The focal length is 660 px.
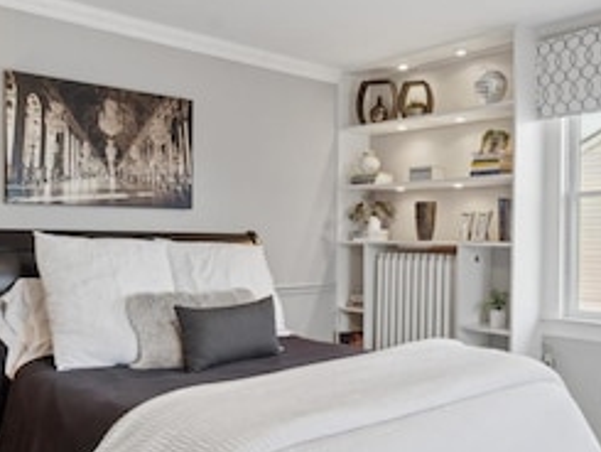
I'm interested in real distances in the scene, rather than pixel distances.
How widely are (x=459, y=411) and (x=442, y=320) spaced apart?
75.1 inches

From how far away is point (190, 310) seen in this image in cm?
274

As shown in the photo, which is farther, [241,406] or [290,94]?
[290,94]

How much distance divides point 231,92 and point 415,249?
1487 mm

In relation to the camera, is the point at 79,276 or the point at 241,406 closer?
the point at 241,406

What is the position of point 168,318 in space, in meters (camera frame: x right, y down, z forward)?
(-0.53, 0.38, 2.82)

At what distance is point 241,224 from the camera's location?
410 centimetres

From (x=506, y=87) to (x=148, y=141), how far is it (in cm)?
201

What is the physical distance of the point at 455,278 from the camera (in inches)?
146

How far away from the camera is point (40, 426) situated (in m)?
2.44

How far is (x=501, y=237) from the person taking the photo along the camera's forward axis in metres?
3.62

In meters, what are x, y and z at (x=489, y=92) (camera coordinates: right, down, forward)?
(1.10, -0.77, 3.73)

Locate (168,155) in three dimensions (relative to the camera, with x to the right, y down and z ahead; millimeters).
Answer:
(-700, -378, 3797)

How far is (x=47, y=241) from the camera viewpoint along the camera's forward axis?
301cm

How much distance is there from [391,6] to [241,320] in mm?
1706

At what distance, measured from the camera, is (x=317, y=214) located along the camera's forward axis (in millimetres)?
4434

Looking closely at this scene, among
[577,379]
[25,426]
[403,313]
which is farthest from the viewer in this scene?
[403,313]

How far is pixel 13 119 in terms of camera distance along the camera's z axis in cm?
334

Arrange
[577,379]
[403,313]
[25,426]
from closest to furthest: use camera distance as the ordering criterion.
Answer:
[25,426] < [577,379] < [403,313]

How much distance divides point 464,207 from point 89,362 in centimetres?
231

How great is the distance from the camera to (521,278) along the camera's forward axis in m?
3.41

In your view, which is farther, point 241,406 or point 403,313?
point 403,313

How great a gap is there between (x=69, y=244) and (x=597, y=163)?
263 cm
